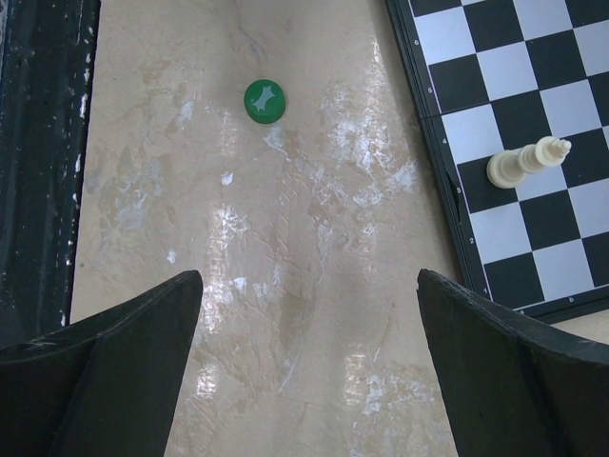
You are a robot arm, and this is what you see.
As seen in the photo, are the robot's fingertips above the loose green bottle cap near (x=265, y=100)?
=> no
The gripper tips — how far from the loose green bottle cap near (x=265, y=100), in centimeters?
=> 16.6 cm
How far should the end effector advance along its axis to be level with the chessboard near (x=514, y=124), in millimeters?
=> 142 mm
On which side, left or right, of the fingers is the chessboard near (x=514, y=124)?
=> right
